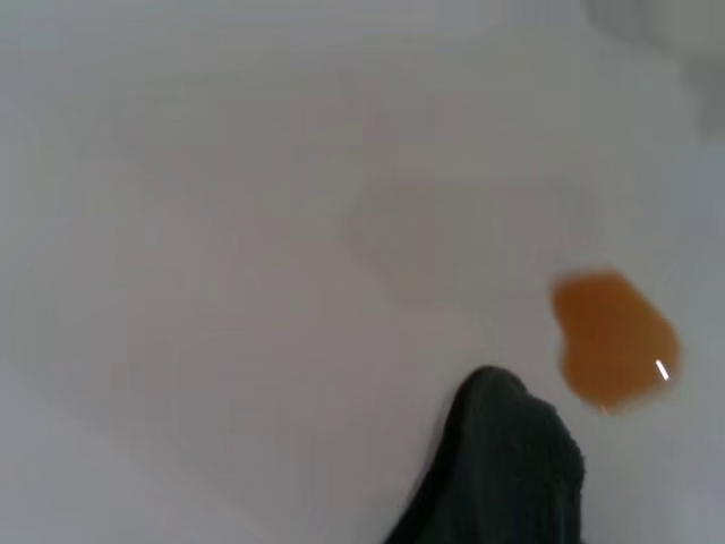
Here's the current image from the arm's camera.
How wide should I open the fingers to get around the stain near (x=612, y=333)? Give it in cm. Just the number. 4.3
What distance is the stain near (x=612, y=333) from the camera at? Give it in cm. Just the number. 26.5
